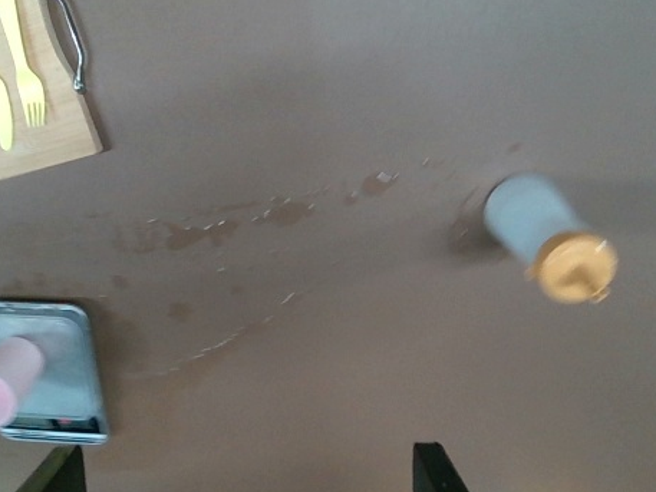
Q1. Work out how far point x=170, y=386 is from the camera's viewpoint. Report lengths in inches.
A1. Approximately 26.9 inches.

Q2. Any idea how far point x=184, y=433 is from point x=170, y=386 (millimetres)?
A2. Approximately 75 millimetres.

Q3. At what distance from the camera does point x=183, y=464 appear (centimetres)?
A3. Approximately 72.9 centimetres.

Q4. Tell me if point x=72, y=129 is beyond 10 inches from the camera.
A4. Yes.

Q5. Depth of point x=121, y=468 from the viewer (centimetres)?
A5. Approximately 73.7 centimetres.

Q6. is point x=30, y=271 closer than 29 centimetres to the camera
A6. No.

